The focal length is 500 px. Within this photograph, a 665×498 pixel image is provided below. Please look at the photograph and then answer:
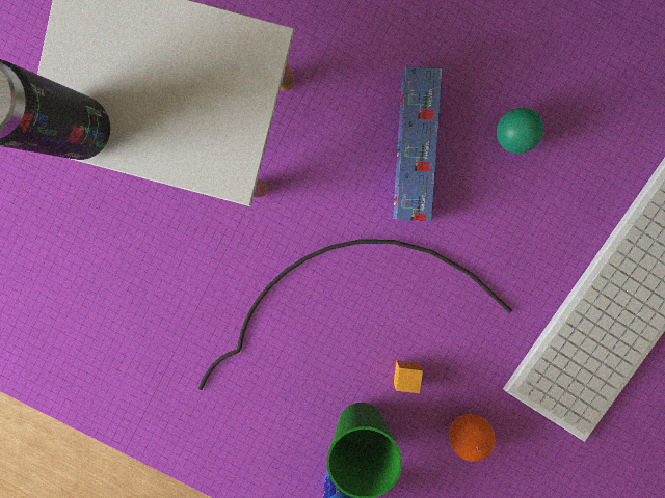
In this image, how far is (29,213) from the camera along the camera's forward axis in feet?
2.230

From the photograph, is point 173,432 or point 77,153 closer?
point 77,153

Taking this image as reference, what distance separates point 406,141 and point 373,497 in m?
0.433

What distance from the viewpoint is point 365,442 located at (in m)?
0.694

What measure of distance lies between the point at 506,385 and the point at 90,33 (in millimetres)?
650

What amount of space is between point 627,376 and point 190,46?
0.674 metres

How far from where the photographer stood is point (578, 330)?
0.665 metres

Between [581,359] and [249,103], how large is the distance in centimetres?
53.4

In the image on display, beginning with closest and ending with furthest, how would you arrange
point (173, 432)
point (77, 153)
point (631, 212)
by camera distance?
point (77, 153) < point (631, 212) < point (173, 432)

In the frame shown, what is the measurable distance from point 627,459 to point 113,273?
0.754 m

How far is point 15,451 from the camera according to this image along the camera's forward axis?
1.543m

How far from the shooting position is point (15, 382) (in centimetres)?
70.1

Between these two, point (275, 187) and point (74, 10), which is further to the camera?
point (275, 187)

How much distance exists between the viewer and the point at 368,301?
68.1 centimetres

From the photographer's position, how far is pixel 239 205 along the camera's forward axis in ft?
2.208

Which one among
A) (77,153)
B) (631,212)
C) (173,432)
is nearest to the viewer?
(77,153)

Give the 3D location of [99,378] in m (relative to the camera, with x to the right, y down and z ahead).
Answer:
(-0.326, 0.181, 0.698)

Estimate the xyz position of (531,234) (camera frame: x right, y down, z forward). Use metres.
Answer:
(0.267, -0.019, 0.669)

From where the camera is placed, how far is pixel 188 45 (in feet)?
1.622

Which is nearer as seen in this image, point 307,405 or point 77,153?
point 77,153

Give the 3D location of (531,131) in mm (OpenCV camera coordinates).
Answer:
(240, -142, 602)

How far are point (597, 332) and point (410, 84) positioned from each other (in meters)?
0.407

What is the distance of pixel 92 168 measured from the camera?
67.3 cm
